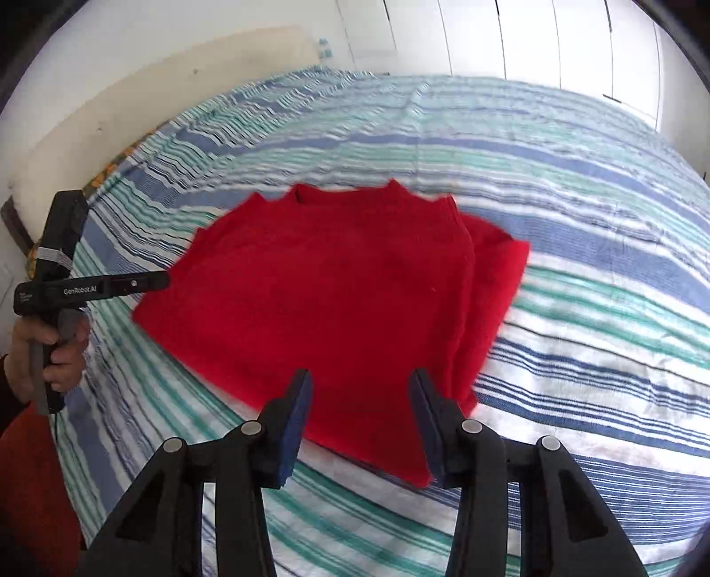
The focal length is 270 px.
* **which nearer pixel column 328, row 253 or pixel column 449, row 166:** pixel column 328, row 253
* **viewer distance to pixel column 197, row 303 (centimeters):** 22
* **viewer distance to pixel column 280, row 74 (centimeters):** 91
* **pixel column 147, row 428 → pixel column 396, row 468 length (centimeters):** 20
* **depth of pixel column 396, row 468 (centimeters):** 12
